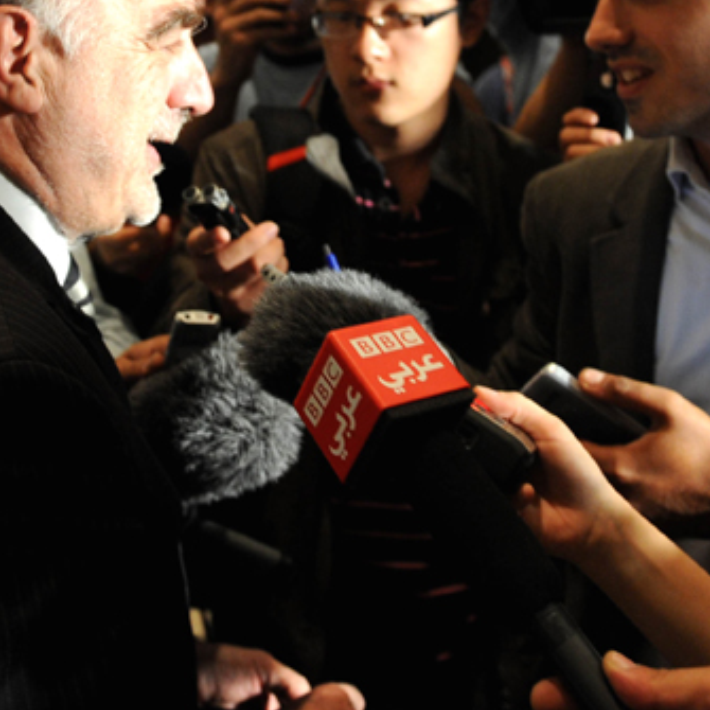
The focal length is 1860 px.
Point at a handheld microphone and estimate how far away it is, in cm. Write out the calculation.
Position in the image: (215, 427)
Endpoints: (149, 376), (278, 477)
Span in pixels = √((278 - 149)² + (477 - 376)²) = 164 px
Real span ≈ 11.3 cm
Depth = focal length × real span / span in pixels = 1860 × 11.3 / 164 = 128.2 cm
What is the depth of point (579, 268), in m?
1.442
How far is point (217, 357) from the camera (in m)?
1.285
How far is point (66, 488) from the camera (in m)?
0.989
